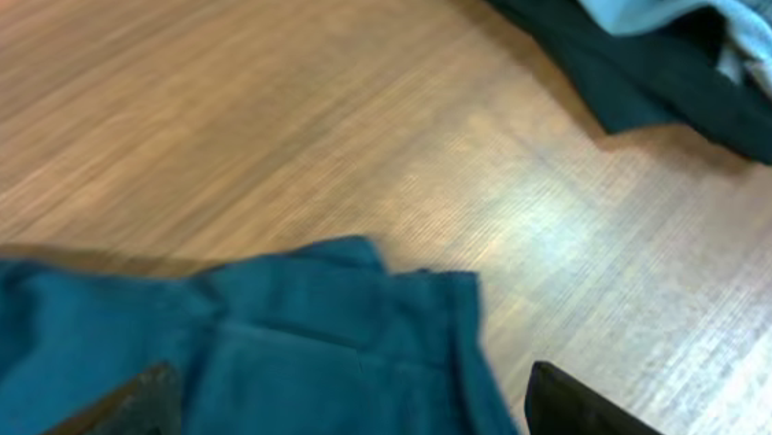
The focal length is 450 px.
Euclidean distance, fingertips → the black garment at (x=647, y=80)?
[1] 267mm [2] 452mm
[1]
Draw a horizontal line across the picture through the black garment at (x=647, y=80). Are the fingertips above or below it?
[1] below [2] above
[1]
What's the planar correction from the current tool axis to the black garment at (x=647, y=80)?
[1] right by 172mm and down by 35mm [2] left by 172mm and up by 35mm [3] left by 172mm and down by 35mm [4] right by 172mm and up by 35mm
[4]
